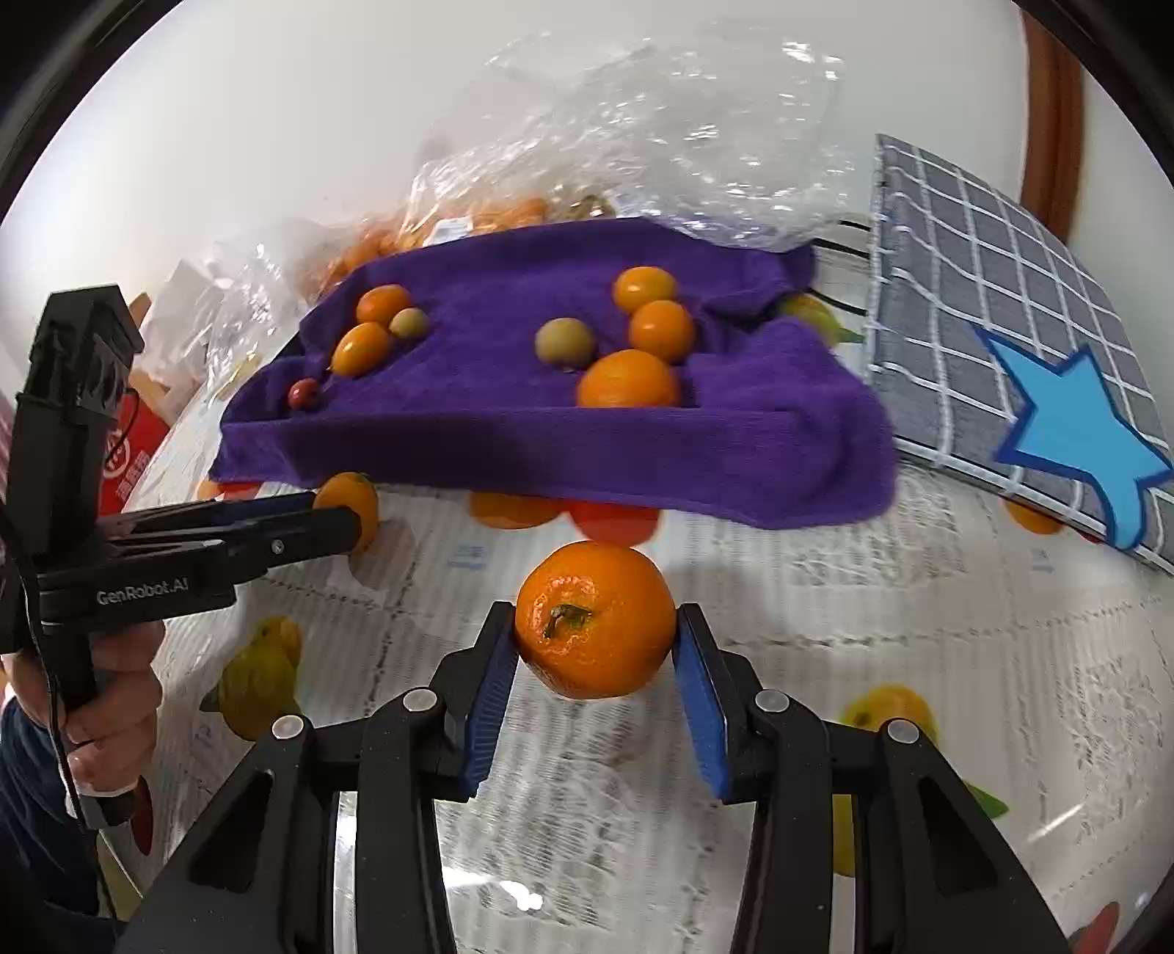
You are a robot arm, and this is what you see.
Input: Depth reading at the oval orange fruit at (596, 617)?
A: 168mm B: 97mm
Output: B
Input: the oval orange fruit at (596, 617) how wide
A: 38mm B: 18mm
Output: A
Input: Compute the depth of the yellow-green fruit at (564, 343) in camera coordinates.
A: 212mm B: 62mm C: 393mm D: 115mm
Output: A
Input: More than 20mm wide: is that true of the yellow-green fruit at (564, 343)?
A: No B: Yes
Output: B
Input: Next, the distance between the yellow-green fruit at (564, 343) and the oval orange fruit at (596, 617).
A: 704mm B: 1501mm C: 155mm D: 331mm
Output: C
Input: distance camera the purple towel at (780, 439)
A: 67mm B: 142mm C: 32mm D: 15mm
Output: B
